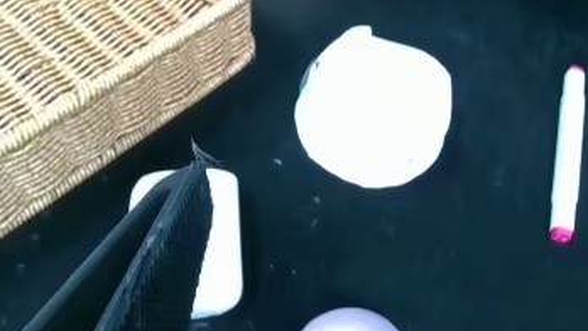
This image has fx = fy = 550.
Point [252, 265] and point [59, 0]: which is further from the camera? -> Point [59, 0].
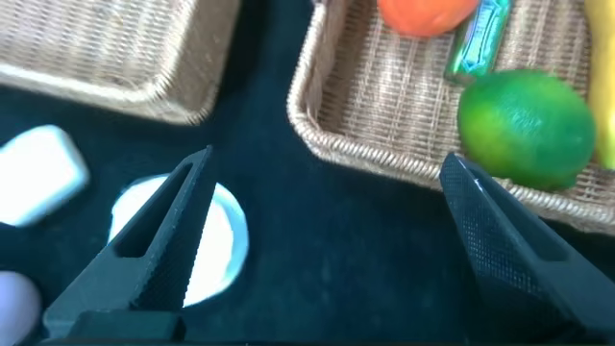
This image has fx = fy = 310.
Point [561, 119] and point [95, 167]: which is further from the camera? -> Point [95, 167].
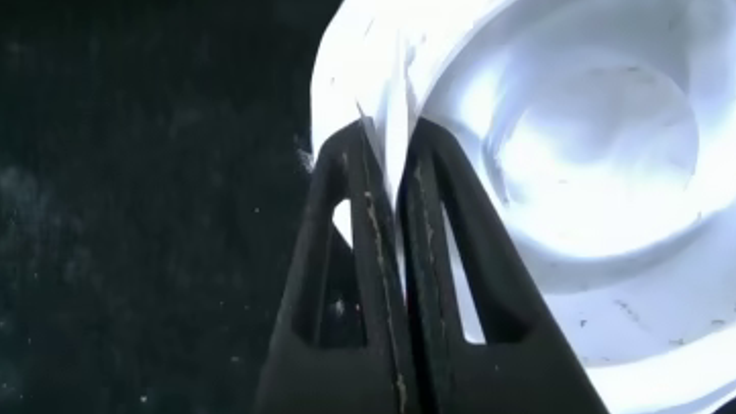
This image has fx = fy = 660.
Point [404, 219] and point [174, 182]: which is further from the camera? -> Point [174, 182].
